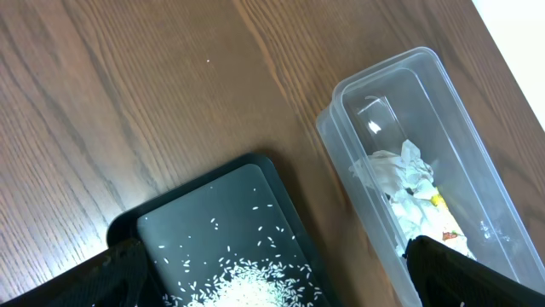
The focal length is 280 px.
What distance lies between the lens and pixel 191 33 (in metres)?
0.355

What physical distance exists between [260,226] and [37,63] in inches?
12.74

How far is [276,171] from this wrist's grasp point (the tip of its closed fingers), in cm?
24.7

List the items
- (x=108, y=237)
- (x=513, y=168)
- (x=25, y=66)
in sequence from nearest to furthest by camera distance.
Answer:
(x=108, y=237) < (x=25, y=66) < (x=513, y=168)

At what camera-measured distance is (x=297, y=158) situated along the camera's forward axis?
36.0cm

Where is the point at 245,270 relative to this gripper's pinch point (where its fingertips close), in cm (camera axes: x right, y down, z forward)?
(-3.4, 10.5, 23.4)

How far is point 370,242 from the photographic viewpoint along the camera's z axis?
0.365m

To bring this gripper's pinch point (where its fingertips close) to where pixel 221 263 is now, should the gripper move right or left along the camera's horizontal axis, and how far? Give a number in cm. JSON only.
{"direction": "left", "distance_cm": 6.1}

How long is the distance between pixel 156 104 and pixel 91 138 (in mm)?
83

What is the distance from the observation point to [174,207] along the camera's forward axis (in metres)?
0.323

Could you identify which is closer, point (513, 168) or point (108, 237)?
point (108, 237)

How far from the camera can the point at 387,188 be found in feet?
1.129

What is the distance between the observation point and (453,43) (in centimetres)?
42.4

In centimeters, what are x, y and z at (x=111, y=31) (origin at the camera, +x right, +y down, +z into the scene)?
(-20.1, -15.0, 33.7)

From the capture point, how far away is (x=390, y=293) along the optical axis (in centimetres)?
36.1

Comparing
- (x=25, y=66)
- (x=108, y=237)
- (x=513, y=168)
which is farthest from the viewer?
(x=513, y=168)

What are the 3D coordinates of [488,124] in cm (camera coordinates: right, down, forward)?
(32.8, -4.5, 41.9)

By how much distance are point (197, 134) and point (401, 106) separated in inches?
10.40

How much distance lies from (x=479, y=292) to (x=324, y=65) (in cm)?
35.4

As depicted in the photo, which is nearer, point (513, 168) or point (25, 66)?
point (25, 66)

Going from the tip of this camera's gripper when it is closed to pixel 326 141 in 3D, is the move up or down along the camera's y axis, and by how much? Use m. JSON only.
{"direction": "up", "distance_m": 0.050}

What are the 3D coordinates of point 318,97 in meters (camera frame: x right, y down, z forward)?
(0.060, -0.076, 0.375)

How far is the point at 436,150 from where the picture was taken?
34.5 centimetres

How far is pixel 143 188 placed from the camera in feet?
1.060

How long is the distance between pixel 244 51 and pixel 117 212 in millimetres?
251

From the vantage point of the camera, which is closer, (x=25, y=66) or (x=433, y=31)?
(x=25, y=66)

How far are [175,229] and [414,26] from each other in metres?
0.441
